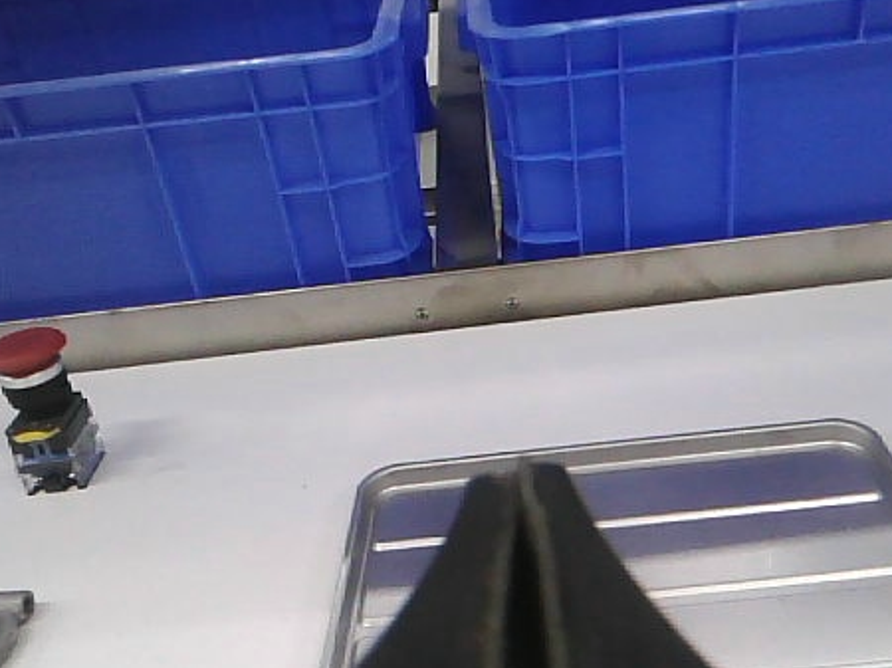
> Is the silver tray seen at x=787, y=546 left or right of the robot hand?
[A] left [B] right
[B]
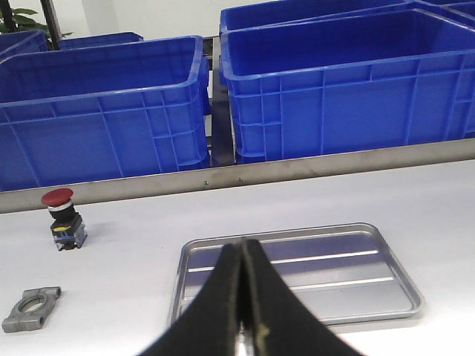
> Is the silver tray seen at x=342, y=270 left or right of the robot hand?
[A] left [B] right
[B]
